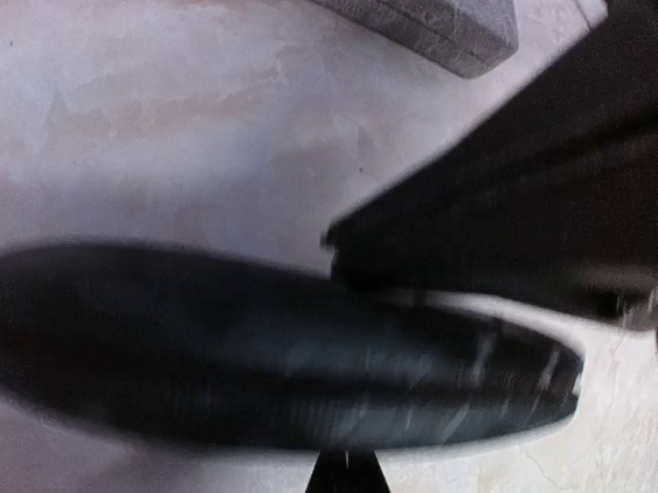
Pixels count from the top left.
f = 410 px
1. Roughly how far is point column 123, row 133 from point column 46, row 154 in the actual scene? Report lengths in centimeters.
About 2.6 centimeters apart.
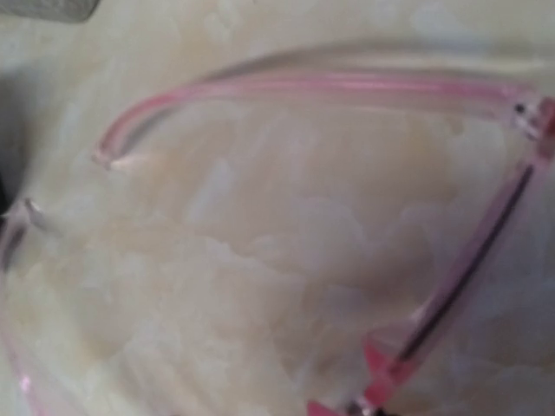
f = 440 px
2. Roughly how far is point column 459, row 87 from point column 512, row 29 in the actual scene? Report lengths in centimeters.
About 2.4 centimeters apart.
